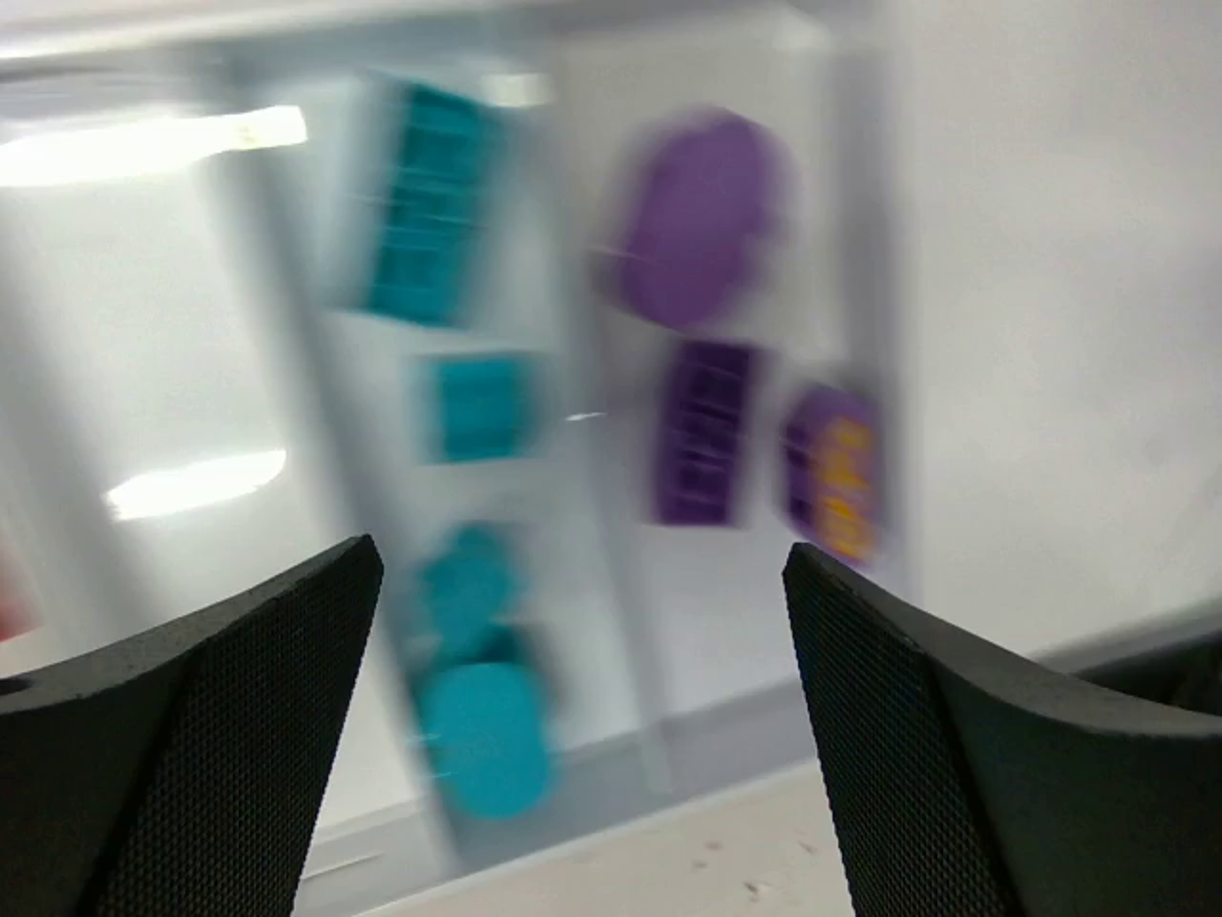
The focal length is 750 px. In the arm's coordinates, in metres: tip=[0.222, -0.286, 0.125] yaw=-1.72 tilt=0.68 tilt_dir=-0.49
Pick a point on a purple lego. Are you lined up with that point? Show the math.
Purple lego: pixel (707, 205)
Where the gripper would land, going straight down: (514, 445)
Offset right in the picture ~ 0.056 m
Offset up in the picture ~ 0.073 m
Picture right, in the arm's axes = (cos(yaw), sin(yaw)) = (cos(-1.72), sin(-1.72)) = (-0.149, -0.989)
Picture up, in the arm's axes = (-sin(yaw), cos(yaw)) = (0.989, -0.149)
Move = offset right * picture right + offset up * picture up = 0.056 * (-0.149, -0.989) + 0.073 * (0.989, -0.149) = (0.064, -0.066) m
Goal = tip + move = (0.222, -0.286) + (0.064, -0.066) = (0.286, -0.352) m
Distance to move = sqrt(0.064**2 + (-0.066)**2) = 0.092 m
Lined up (within 0.02 m)? 0.092 >= 0.02, so no
